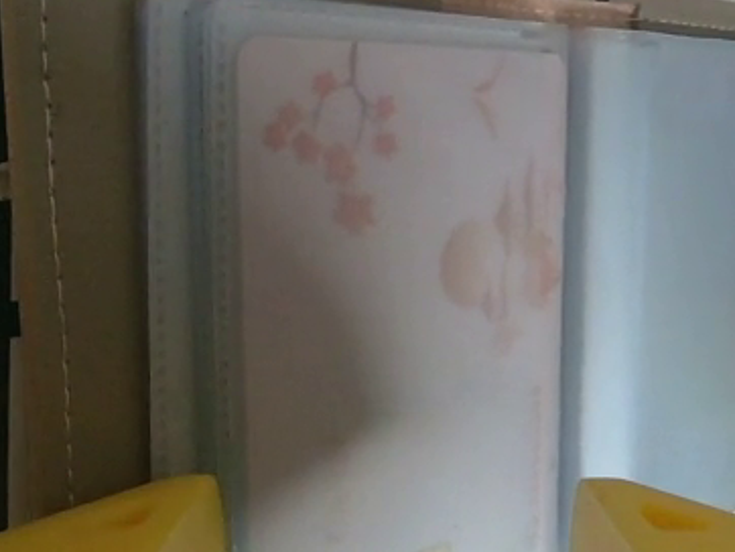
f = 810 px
[request] So how far away from us is the point at [644, 61] in this picture? Reply in plain English.
[reply] Looks like 13.1 cm.
[request] Compared with the point at [435, 41], is the point at [602, 362] closer to the camera?
[reply] No.
[request] Which is more close to camera, the point at [543, 479] or the sleeved pink credit card at [401, 339]? Reply in plain English.
[reply] The nearer one is the sleeved pink credit card at [401, 339].
[request] Checking: how far is the point at [392, 404] from my camera right now? Reply in plain English.
[reply] Approximately 10.8 cm.
[request] Estimate depth: the point at [226, 17]. Reply in plain English.
[reply] That's 8.7 cm.
[request] Estimate how far from the lens the point at [70, 419] is. Reply in plain English.
[reply] It's roughly 9.0 cm from the lens.
